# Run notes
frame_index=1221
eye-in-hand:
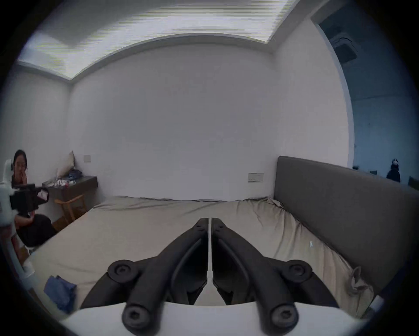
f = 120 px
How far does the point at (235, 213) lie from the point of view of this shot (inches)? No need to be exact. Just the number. 41
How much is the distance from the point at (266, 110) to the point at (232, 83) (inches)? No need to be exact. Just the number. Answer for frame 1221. 19
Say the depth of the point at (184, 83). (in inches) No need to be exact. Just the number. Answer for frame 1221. 43
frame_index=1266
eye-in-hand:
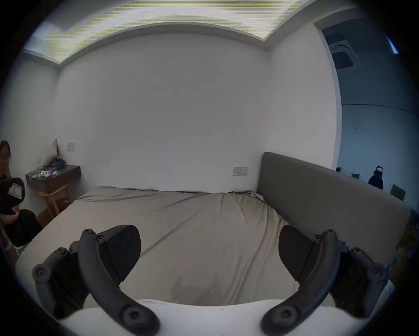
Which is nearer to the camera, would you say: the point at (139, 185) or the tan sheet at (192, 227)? tan sheet at (192, 227)
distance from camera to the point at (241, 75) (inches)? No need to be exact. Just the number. 43
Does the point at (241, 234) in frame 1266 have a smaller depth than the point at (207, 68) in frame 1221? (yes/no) yes
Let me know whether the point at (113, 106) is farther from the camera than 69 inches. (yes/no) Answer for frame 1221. no
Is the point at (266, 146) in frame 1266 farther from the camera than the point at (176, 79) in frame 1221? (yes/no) yes
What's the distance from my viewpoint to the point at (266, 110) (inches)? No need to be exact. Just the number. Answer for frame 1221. 46
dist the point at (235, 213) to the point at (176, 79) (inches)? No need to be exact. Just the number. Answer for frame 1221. 57
